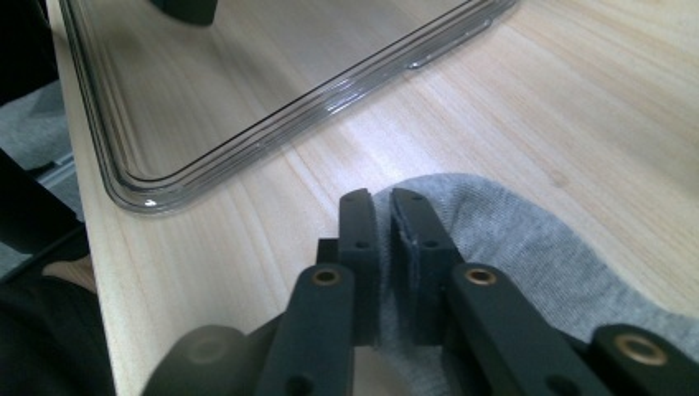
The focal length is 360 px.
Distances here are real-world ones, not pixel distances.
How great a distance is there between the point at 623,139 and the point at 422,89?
0.069 metres

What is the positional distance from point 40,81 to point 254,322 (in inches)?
56.04

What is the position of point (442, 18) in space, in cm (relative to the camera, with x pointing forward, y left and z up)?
(15.6, -4.1, 7.8)

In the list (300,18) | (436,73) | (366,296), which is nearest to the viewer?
(366,296)

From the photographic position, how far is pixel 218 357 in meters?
0.053

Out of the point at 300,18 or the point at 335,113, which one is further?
the point at 300,18

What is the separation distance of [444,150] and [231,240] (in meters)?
0.081

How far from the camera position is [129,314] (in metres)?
0.119

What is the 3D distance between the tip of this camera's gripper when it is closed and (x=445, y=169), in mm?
31

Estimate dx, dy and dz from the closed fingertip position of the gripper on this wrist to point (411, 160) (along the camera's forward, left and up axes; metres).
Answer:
(0.014, -0.013, 0.019)

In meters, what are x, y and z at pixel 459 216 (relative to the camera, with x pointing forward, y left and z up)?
(0.093, -0.029, -0.005)

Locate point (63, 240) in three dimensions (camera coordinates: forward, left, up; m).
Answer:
(0.340, 0.274, -0.042)

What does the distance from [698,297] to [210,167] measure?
15.5cm

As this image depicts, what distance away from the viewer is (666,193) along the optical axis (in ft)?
0.342

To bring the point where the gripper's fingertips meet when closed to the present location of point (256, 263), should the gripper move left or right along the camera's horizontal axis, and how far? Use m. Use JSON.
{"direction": "left", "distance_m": 0.040}

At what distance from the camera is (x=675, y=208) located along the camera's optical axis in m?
0.102

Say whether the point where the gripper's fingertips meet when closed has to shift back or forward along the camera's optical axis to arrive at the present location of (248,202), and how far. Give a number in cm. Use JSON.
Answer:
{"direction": "forward", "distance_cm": 1.9}

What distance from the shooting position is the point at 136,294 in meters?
0.122

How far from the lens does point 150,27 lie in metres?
0.199

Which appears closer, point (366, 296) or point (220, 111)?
point (366, 296)

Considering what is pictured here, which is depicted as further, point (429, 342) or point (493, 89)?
point (493, 89)

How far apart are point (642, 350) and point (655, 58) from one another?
0.405 feet

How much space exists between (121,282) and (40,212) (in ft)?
1.001

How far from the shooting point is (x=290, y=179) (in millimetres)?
133

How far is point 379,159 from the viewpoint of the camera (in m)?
0.130

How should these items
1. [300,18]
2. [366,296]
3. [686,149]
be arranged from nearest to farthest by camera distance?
[366,296]
[686,149]
[300,18]

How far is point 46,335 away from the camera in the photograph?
0.619 feet
